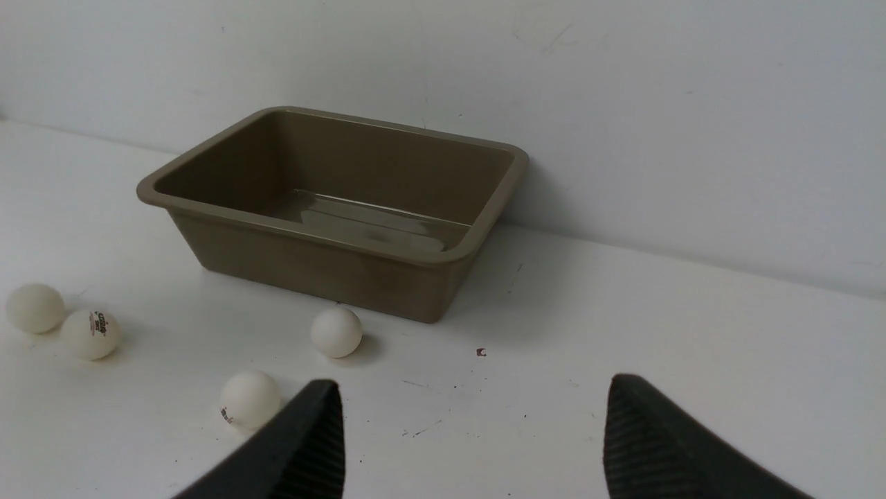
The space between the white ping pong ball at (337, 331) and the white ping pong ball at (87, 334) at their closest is 6 in.
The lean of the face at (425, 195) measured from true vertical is 0 deg.
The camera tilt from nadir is 56 deg.
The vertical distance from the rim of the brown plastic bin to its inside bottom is 4 in.
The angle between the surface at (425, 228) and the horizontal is 0 deg.
